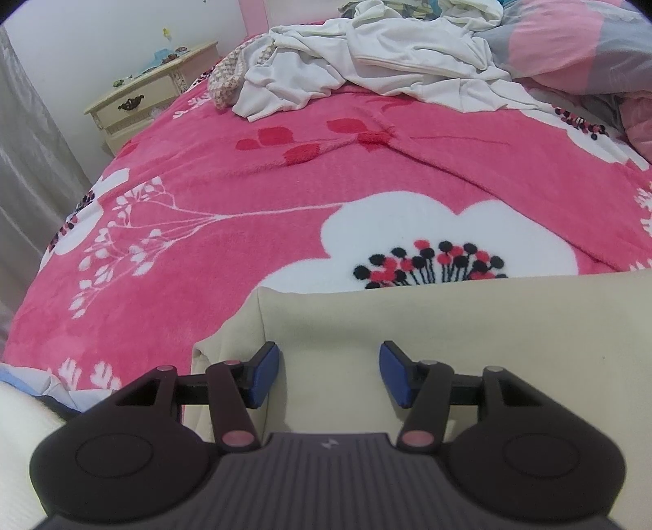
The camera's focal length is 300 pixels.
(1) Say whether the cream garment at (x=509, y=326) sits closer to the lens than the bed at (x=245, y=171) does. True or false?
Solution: True
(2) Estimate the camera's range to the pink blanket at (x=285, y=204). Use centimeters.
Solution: 26.8cm
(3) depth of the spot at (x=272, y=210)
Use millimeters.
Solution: 266mm
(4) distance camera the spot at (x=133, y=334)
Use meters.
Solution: 0.204m
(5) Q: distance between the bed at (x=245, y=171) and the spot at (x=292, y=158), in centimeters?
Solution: 5.5cm
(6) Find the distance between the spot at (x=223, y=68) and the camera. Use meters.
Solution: 0.436m
